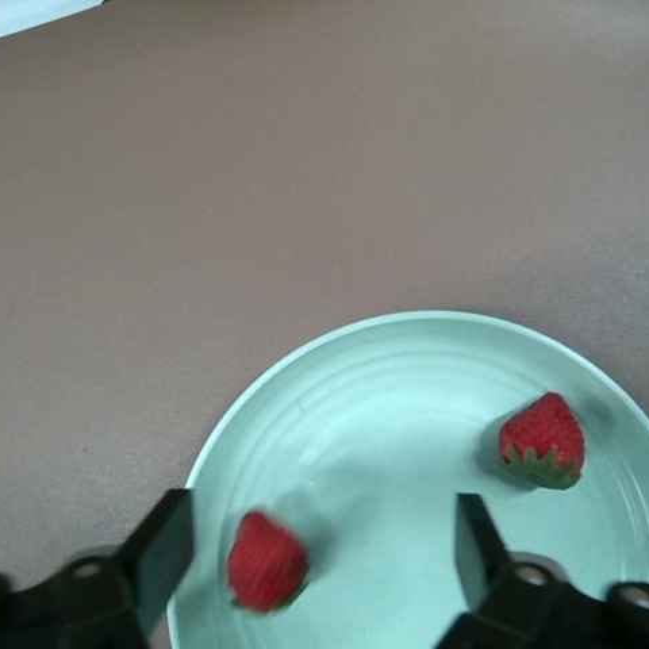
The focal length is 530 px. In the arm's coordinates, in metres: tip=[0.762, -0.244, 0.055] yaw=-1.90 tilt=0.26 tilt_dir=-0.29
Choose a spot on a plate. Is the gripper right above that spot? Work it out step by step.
Plate: at (357, 440)
Going straight down, the gripper lands at: (334, 503)
Error right in the image ≈ 0.011 m
Error up in the image ≈ 0.025 m
Image right, in the arm's axes = (cos(yaw), sin(yaw)) = (cos(-1.90), sin(-1.90)) = (-0.323, -0.946)
Image up, in the arm's axes = (-sin(yaw), cos(yaw)) = (0.946, -0.323)
Move = error right * image right + error up * image up = 0.011 * (-0.323, -0.946) + 0.025 * (0.946, -0.323) = (0.020, -0.018) m
Goal = tip + move = (0.762, -0.244) + (0.020, -0.018) = (0.782, -0.262) m
Distance to move = sqrt(0.020^2 + (-0.018)^2) = 0.027 m
Lined up (within 0.02 m)? 0.027 >= 0.02, so no
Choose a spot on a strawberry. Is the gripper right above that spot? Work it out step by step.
Strawberry: at (540, 442)
Going straight down, the gripper lands at: (334, 503)
Error right in the image ≈ 0.078 m
Error up in the image ≈ 0.023 m
Image right, in the arm's axes = (cos(yaw), sin(yaw)) = (cos(-1.90), sin(-1.90)) = (-0.323, -0.946)
Image up, in the arm's axes = (-sin(yaw), cos(yaw)) = (0.946, -0.323)
Move = error right * image right + error up * image up = 0.078 * (-0.323, -0.946) + 0.023 * (0.946, -0.323) = (-0.003, -0.081) m
Goal = tip + move = (0.762, -0.244) + (-0.003, -0.081) = (0.759, -0.325) m
Distance to move = sqrt((-0.003)^2 + (-0.081)^2) = 0.081 m
Lined up (within 0.02 m)? 0.081 >= 0.02, so no
